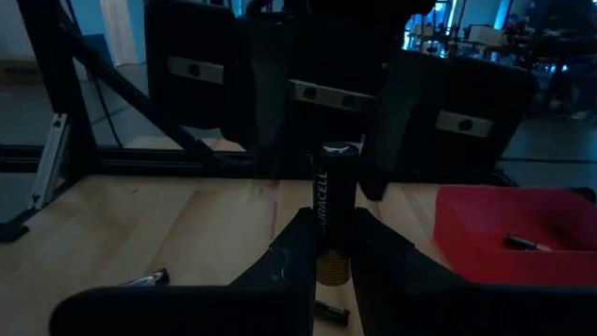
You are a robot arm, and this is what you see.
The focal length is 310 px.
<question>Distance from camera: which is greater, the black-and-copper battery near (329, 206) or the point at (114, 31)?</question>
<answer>The point at (114, 31).</answer>
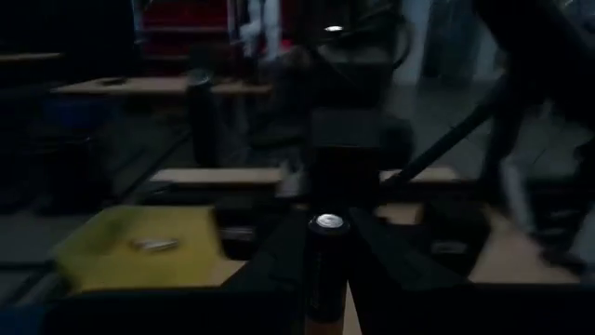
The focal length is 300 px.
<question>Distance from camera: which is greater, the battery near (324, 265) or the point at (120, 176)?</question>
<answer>The point at (120, 176).</answer>
